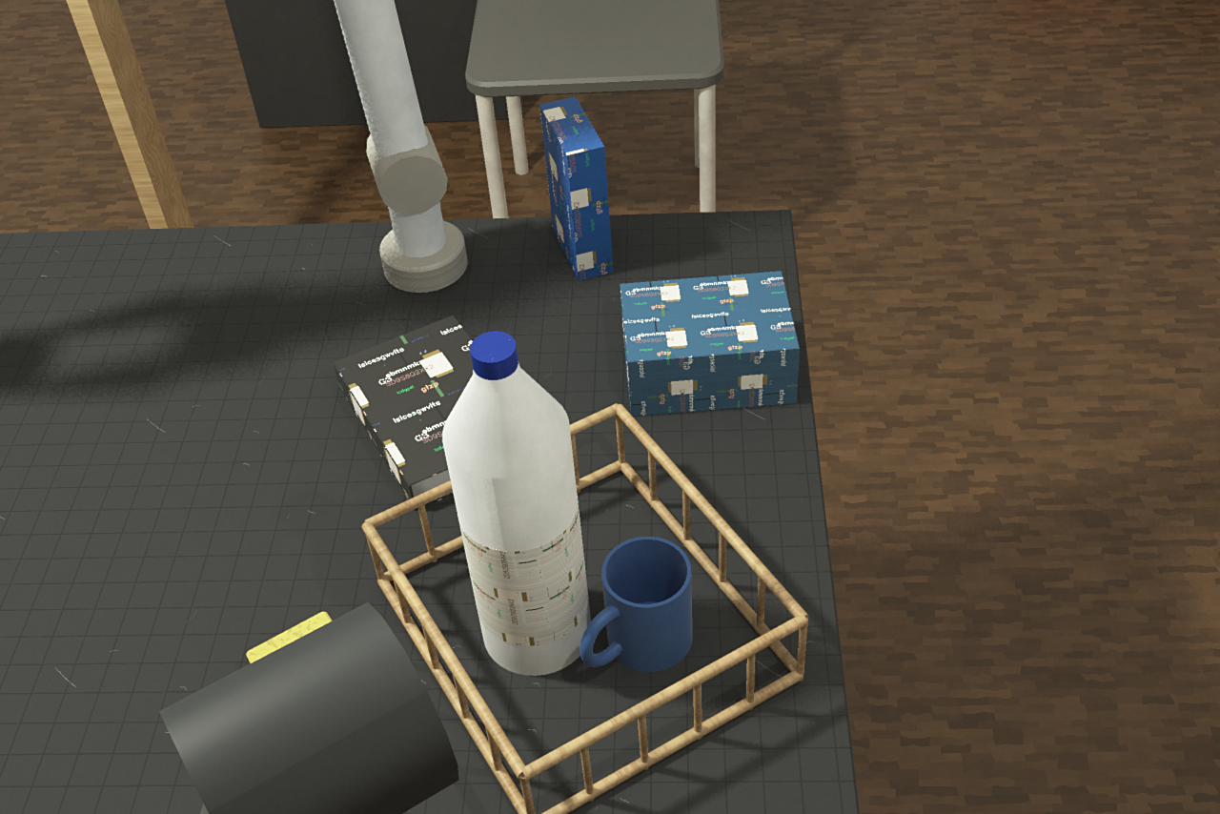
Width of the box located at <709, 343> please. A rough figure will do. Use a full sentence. Edge to edge, the box located at <709, 343> spans 155 mm.
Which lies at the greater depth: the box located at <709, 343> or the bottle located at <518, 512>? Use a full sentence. Between the box located at <709, 343> and the bottle located at <518, 512>, the more distant from the lens is the box.
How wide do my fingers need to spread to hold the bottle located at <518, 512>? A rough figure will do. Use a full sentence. The bottle located at <518, 512> is approximately 85 mm in width.
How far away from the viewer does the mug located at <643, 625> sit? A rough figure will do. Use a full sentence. In camera coordinates, the mug located at <643, 625> has a depth of 1032 mm.
